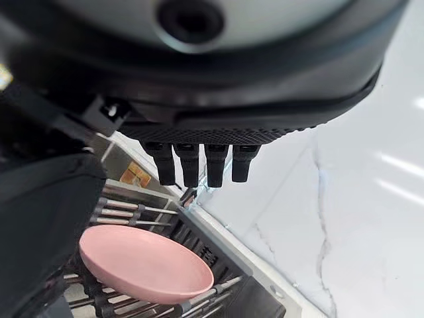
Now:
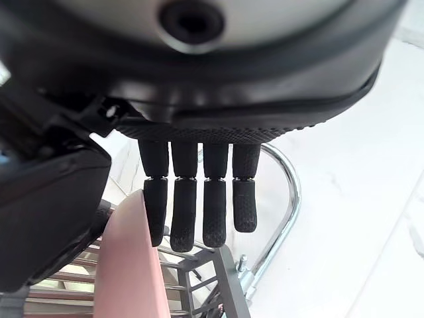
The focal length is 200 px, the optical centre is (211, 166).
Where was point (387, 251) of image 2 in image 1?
[304, 157]
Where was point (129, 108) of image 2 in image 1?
on the gripper
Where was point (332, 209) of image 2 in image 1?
hidden
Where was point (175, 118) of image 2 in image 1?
on the gripper
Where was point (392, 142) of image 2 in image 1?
hidden
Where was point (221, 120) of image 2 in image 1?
on the gripper
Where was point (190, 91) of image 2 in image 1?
on the gripper
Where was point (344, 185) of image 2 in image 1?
hidden
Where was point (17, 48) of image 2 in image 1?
on the gripper
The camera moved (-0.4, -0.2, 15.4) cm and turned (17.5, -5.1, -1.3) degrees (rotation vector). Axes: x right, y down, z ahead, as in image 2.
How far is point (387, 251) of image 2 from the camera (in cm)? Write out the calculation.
Match in image 1: (304, 157)
Lens distortion: small
With the camera's turn undone = (304, 157) rotated by (-17.5, 5.1, 1.3) degrees = (330, 223)
Shift in x = 330 − 387 = -57 px
Pixels from centre = 330 − 211 = 119 px
Depth = (focal length × move right − pixels from centre × move ahead) / shift = (200 × (-0.4) − 119 × 15.4) / (-57) = (-80 − 1832.6) / (-57) = -1912.6 / (-57) = 33.6 cm
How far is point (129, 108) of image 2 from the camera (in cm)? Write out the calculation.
Match in image 1: it moves with the camera, so can't triangulate
Depth ≈ 6.7 cm
